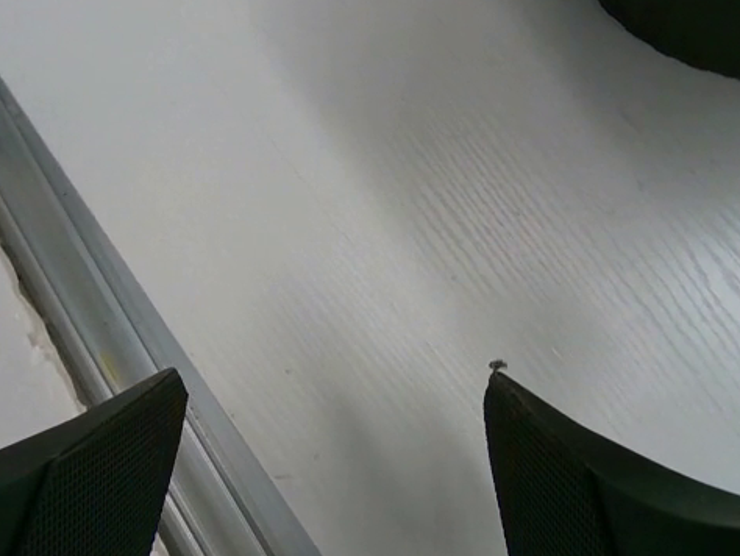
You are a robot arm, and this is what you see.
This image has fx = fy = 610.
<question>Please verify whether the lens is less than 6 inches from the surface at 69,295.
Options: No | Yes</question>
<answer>No</answer>
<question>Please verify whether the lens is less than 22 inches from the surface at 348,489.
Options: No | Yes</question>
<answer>Yes</answer>
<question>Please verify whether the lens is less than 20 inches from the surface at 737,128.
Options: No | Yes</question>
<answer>Yes</answer>
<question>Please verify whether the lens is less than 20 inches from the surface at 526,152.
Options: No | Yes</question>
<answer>Yes</answer>
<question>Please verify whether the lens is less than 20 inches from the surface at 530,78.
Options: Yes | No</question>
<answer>Yes</answer>
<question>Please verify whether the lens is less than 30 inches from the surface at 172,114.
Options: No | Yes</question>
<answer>Yes</answer>
